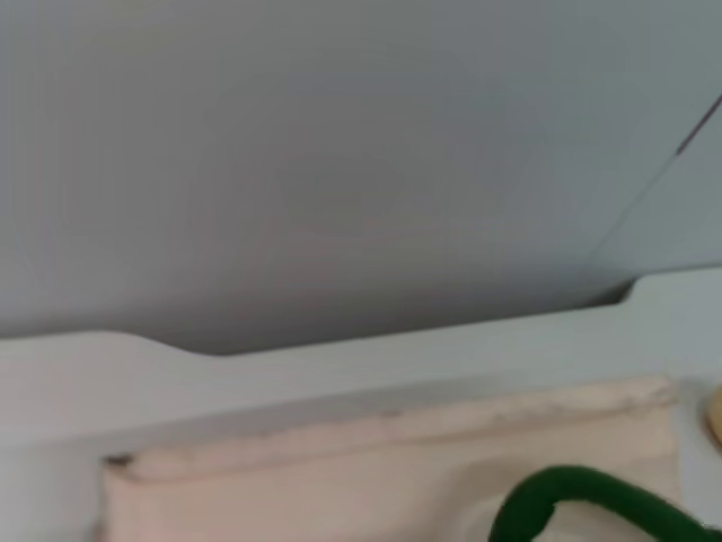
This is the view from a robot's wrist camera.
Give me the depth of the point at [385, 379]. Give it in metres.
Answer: The range from the camera to the point at [385, 379] is 0.430 metres.
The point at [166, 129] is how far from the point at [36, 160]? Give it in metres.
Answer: Taking depth into account, the point at [36, 160] and the point at [166, 129] are 0.063 metres apart.
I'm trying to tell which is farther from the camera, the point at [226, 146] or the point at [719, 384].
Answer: Of the point at [226, 146] and the point at [719, 384], the one sitting further away is the point at [719, 384].
